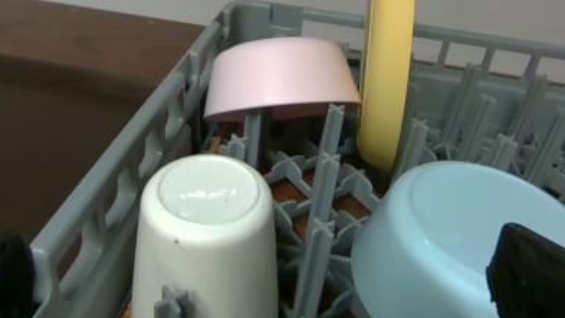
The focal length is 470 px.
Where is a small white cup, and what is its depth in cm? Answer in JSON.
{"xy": [204, 241], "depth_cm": 18.3}
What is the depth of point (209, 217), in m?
0.190
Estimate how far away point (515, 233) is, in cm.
8.5
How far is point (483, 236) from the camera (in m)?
0.209
